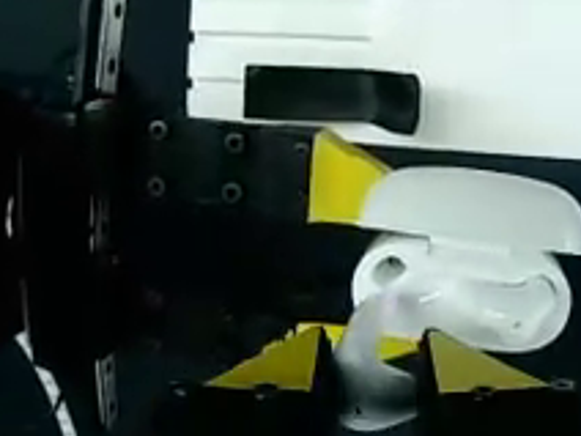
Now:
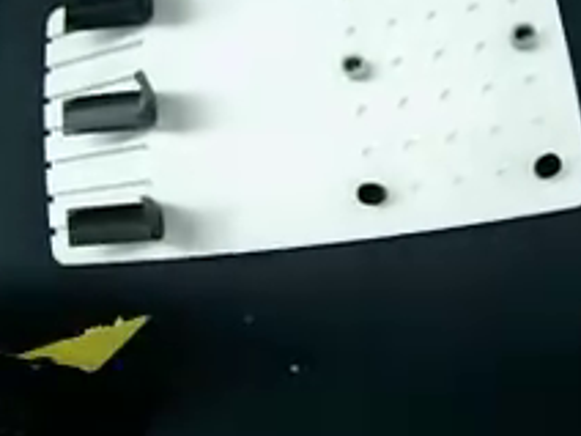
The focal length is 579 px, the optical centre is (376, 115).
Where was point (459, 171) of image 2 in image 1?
out of view
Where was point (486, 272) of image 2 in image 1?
out of view
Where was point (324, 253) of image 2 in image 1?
out of view
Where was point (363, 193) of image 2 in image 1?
out of view
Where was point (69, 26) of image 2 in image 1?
out of view
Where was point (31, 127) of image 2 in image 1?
out of view
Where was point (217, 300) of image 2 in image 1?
hidden
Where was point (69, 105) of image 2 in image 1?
out of view
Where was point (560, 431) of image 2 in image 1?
out of view
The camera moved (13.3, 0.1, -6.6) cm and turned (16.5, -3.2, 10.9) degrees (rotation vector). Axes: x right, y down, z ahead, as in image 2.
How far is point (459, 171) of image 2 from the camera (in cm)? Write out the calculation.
In image 1: out of view, so can't triangulate
Depth by eye ≈ 26.1 cm
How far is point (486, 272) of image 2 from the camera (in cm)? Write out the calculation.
In image 1: out of view, so can't triangulate
Depth by eye ≈ 25.8 cm
